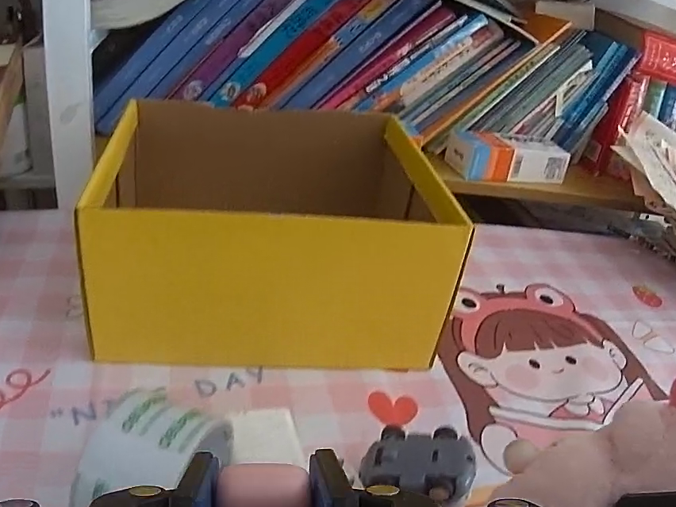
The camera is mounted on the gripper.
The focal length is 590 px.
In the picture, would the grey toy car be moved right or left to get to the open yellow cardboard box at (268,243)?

left

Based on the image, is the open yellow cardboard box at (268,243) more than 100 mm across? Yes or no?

yes

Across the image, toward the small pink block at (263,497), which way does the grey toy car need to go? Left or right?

left

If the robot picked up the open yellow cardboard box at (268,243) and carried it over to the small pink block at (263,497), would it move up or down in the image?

down

